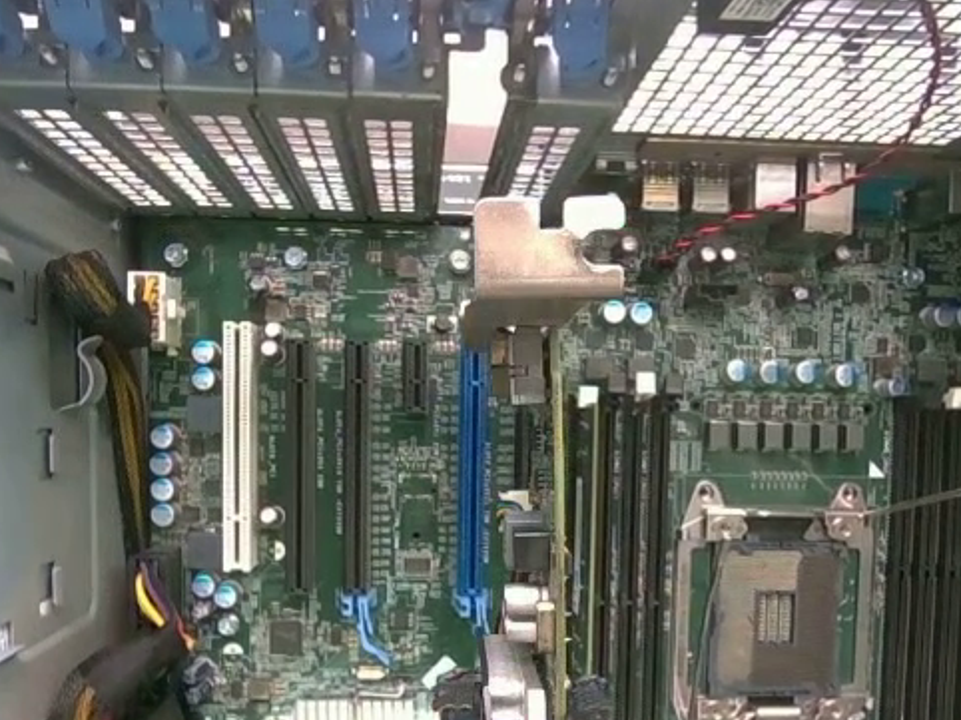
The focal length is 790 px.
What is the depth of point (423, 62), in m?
0.172
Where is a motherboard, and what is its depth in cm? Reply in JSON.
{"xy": [327, 417], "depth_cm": 28.1}
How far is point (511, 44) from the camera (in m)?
0.173
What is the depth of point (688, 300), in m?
0.287
